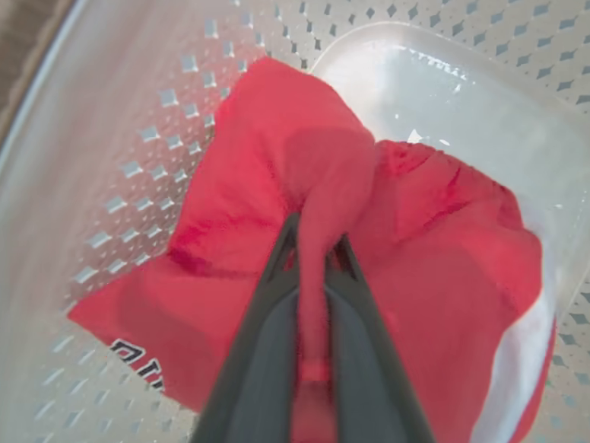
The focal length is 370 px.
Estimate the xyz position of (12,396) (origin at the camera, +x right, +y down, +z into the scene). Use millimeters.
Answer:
(-84, 52, 111)

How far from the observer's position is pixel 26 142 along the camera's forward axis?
0.08 m

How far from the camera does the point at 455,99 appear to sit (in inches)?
7.16

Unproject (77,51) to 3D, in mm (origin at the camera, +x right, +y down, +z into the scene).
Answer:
(-50, -39, 84)

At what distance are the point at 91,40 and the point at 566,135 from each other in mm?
202

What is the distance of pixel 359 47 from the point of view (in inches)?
7.12

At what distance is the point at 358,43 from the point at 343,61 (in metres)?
0.01

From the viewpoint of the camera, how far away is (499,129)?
0.595ft

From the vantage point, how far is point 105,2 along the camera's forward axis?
0.08m

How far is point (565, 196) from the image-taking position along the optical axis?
0.18 meters

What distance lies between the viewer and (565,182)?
0.18m

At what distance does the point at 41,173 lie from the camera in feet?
0.30

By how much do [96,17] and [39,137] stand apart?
0.03m

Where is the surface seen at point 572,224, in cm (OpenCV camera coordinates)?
(14.0, 0.2, 18.2)

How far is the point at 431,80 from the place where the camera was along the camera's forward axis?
18.2cm
